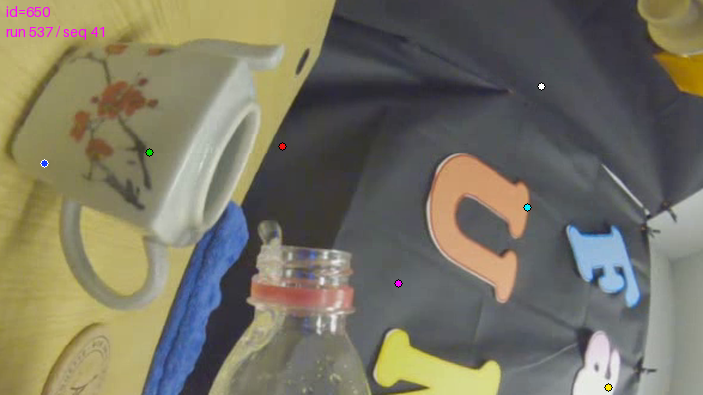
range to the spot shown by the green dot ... 10.5 cm
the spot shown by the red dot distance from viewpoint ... 78.5 cm
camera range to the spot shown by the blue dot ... 10.2 cm
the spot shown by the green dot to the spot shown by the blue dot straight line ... 4.3 cm
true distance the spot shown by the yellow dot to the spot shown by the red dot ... 121.4 cm
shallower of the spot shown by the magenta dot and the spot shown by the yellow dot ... the spot shown by the magenta dot
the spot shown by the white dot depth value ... 102.1 cm
